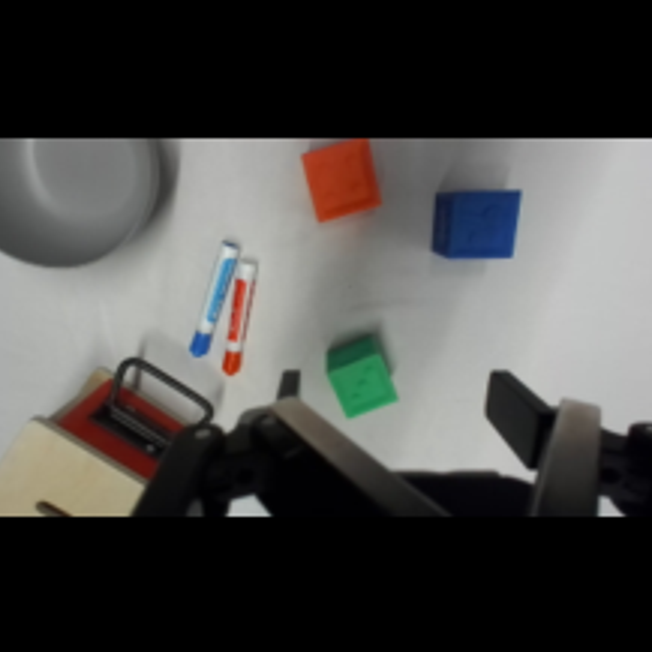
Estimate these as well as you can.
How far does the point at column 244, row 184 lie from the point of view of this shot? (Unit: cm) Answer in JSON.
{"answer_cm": 34.0}
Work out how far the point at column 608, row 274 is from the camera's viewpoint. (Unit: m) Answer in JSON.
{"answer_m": 0.366}
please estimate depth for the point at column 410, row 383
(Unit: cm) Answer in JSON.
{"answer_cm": 39.7}
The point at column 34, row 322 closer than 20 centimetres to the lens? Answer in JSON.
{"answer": false}
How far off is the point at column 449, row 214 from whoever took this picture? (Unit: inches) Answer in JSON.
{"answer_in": 12.1}
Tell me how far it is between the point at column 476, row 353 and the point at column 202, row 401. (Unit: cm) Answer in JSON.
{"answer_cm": 28.7}
